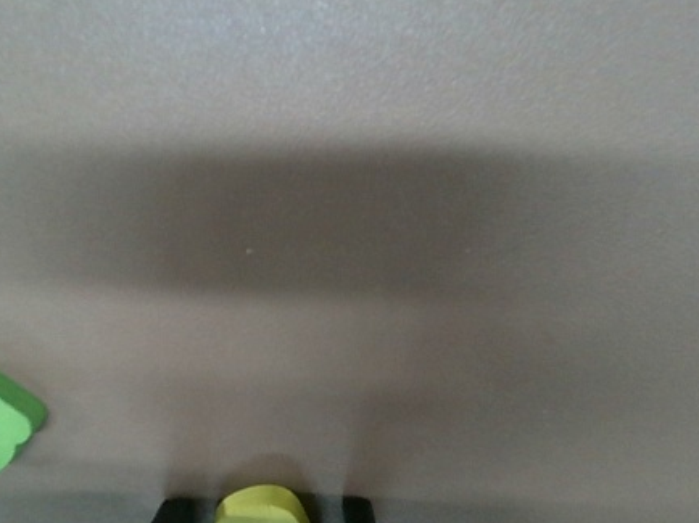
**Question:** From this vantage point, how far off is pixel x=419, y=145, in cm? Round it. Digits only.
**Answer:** 13

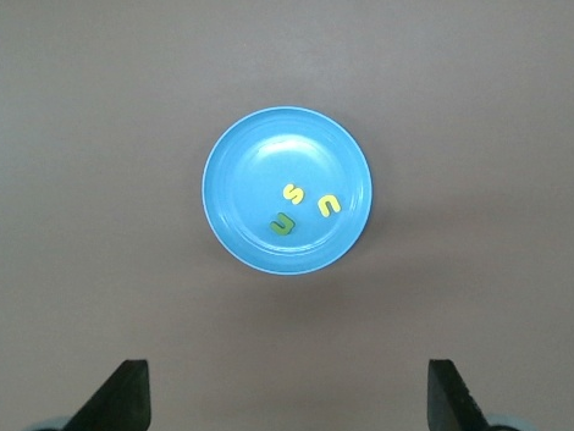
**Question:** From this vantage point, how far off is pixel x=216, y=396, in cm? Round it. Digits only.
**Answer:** 64

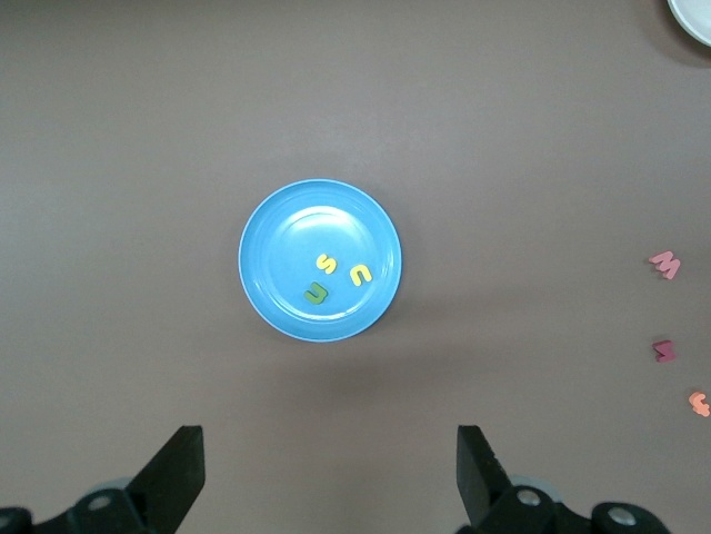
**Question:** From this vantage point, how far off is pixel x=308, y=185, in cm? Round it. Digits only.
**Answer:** 52

